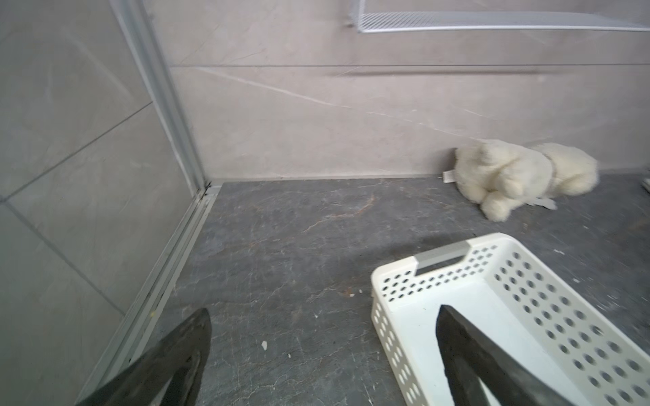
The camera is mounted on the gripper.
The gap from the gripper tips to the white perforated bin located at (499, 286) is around 35.0 cm.
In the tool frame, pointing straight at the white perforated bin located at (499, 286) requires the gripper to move down.
